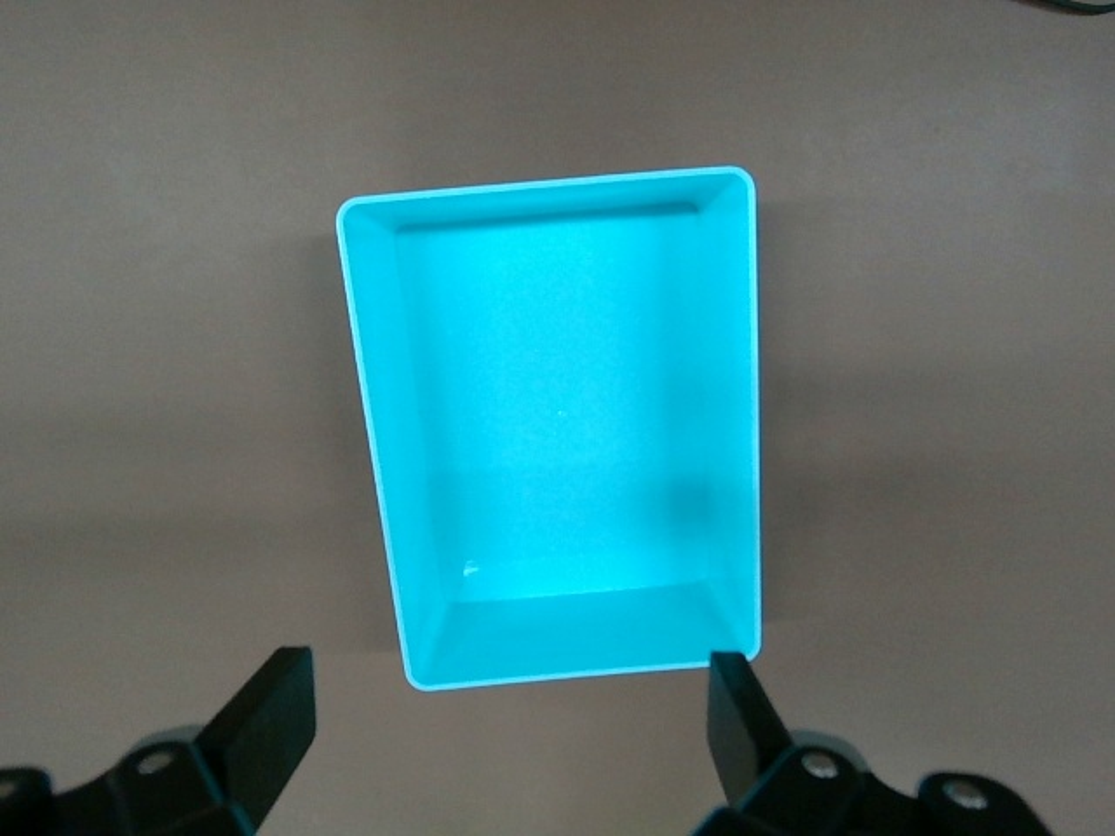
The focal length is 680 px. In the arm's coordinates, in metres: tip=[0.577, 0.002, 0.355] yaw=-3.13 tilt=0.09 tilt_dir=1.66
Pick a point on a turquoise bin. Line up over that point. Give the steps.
Turquoise bin: pixel (554, 331)
Where the gripper would land: (538, 420)
Offset right in the picture ≈ 0.012 m
Offset up in the picture ≈ 0.059 m
Picture right, in the arm's axes = (cos(yaw), sin(yaw)) = (cos(-3.13), sin(-3.13)) = (-1.000, -0.012)
Picture up, in the arm's axes = (-sin(yaw), cos(yaw)) = (0.012, -1.000)
Move = offset right × picture right + offset up × picture up = 0.012 × (-1.000, -0.012) + 0.059 × (0.012, -1.000) = (-0.011, -0.059) m
Target = tip + move = (0.577, 0.002) + (-0.011, -0.059) = (0.566, -0.057) m
Length of the move = √((-0.011)² + (-0.059)²) = 0.060 m
Lined up already (within 0.02 m)? 0.060 ≥ 0.02, so no
